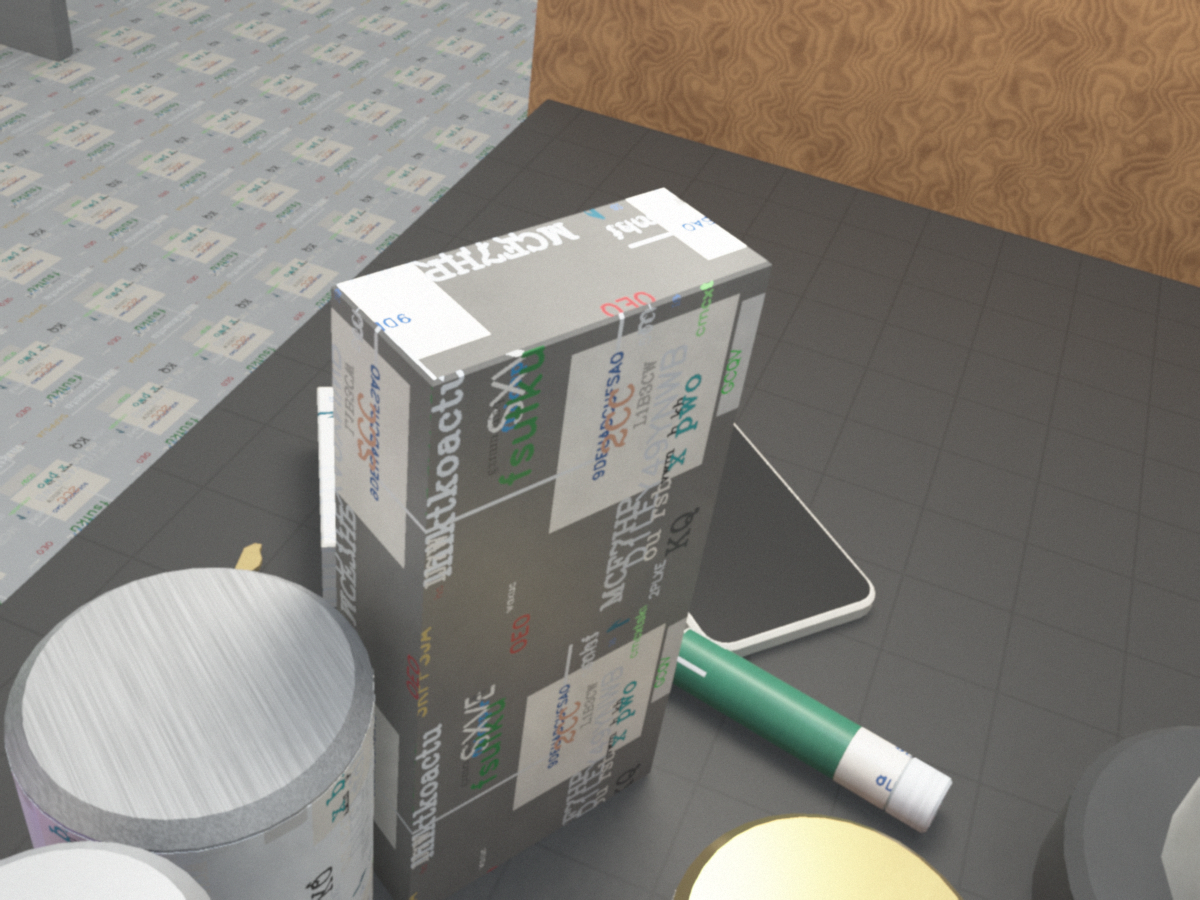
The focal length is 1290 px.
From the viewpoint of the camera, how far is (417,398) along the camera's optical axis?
0.785 feet

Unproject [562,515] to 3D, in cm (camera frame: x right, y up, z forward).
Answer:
(-0.8, -1.4, 28.4)

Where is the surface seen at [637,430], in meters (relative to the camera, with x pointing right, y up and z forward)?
(0.008, 0.004, 0.283)

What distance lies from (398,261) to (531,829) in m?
0.313

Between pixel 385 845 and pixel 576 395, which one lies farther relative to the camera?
pixel 385 845

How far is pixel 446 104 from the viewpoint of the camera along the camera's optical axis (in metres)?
2.160

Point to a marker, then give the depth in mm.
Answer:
[811, 731], 397 mm

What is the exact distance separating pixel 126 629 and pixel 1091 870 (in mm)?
256

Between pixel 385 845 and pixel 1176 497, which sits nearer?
pixel 385 845

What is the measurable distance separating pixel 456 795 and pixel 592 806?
6.9 cm

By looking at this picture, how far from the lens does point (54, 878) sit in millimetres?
206

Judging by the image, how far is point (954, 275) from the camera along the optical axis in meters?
0.650

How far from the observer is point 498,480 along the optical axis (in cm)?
26.2

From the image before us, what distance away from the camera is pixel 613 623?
327 mm

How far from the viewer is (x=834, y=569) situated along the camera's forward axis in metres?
0.465

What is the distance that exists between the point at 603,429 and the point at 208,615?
9.6cm

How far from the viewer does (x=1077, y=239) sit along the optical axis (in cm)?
68.1

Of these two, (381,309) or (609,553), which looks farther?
(609,553)
